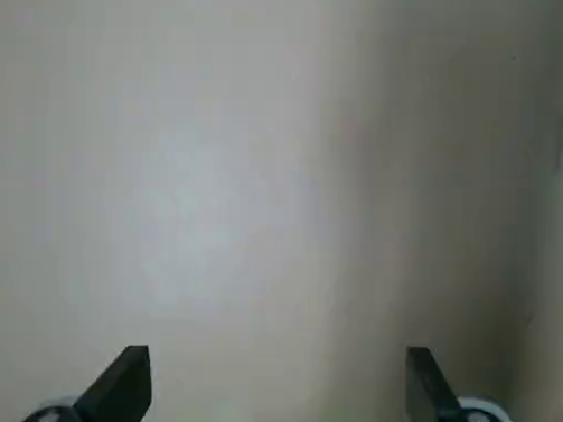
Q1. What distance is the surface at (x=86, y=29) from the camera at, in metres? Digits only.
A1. 0.571

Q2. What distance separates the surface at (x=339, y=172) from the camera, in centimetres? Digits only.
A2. 60.9

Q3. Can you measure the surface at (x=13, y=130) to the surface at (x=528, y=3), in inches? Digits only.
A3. 28.0

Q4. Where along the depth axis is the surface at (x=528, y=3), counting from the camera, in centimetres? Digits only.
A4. 56.0

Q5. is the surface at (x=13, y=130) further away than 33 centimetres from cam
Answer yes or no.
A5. Yes

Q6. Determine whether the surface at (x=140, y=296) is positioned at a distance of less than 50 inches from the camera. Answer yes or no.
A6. Yes

